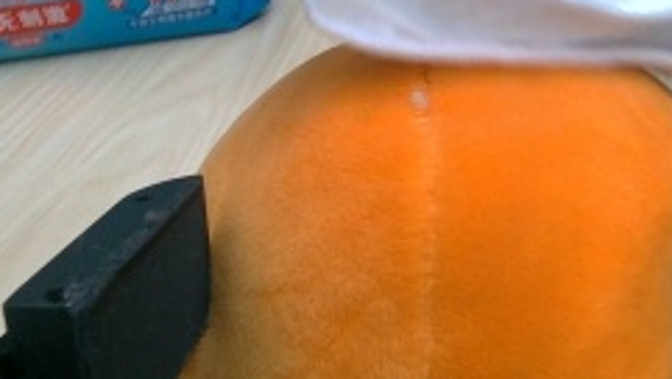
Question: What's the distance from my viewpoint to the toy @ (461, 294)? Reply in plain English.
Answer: The depth is 3.1 inches.

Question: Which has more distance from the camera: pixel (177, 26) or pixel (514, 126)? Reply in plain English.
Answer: Pixel (177, 26) is more distant.

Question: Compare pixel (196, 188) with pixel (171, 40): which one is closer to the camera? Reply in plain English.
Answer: That's pixel (196, 188).

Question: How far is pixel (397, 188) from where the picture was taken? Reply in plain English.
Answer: I'd say 3.2 inches.

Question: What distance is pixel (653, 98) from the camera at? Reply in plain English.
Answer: Looks like 3.6 inches.

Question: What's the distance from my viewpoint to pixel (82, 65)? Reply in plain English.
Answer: Roughly 10.9 inches.

